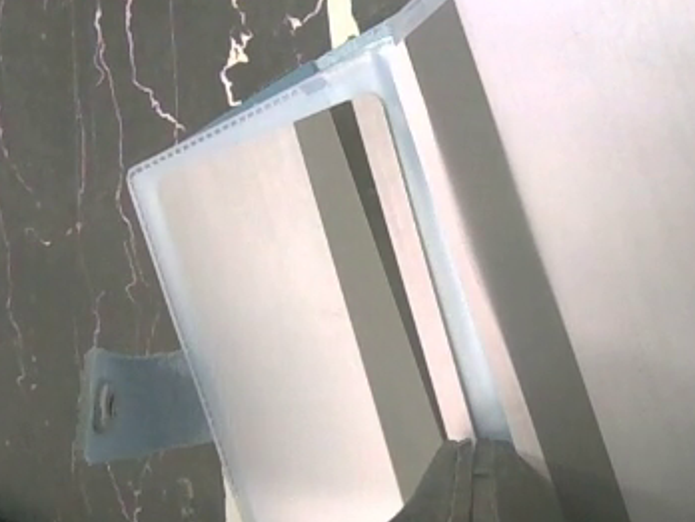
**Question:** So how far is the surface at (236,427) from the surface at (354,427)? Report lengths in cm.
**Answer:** About 3.1 cm.

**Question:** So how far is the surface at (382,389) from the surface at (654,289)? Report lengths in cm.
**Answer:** About 6.1 cm.

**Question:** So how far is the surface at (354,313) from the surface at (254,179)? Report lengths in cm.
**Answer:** About 3.3 cm.

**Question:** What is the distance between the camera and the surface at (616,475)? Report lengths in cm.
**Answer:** About 11.5 cm.

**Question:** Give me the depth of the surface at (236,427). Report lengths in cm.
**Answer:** About 18.0 cm.

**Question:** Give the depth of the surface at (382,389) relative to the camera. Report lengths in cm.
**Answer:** About 15.5 cm.

